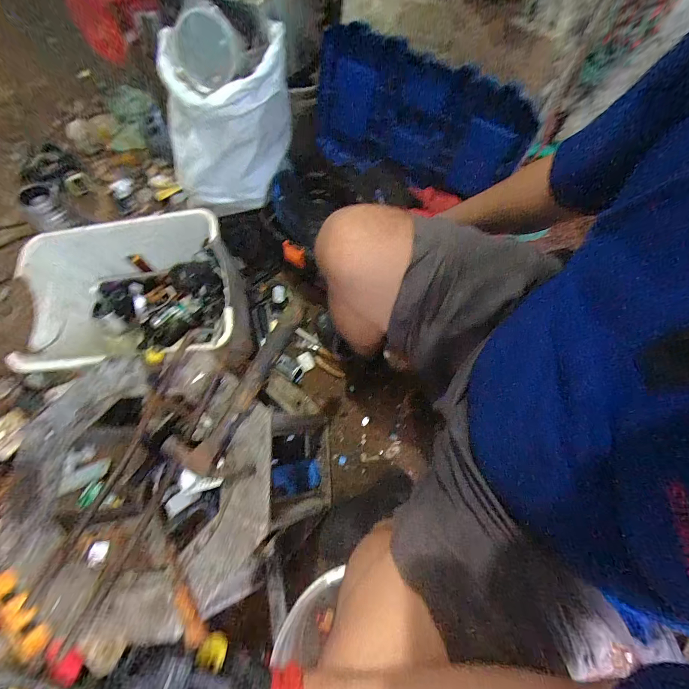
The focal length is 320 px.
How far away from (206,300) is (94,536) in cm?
62.0

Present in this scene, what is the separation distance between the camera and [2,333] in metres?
0.881

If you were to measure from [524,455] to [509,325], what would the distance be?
0.160 meters

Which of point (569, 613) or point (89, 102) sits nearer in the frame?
point (569, 613)

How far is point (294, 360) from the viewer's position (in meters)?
0.860

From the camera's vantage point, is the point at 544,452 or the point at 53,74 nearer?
the point at 544,452

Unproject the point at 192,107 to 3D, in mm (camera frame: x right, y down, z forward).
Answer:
(-275, -431, 574)

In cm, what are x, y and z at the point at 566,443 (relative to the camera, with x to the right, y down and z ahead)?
(26.0, 11.6, 37.0)

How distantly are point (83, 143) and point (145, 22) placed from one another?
0.494 metres

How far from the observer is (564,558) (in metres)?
0.326

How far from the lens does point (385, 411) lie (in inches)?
33.42

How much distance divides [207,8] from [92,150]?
788mm

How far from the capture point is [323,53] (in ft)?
2.136

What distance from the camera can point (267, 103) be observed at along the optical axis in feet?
2.066

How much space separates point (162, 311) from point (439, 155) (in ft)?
2.488

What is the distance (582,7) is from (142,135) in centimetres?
119.5

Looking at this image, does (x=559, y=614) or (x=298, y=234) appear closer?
(x=559, y=614)

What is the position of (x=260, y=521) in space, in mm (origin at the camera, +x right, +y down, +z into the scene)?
(-118, 249, 444)

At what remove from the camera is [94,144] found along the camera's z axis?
1042 millimetres

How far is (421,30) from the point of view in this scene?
0.577m

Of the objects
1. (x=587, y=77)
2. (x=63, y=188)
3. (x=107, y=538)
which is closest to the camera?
(x=587, y=77)

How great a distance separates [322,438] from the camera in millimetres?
799

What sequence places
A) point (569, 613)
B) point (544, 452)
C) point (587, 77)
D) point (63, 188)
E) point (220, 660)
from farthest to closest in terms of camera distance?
point (63, 188) > point (587, 77) > point (544, 452) > point (569, 613) > point (220, 660)
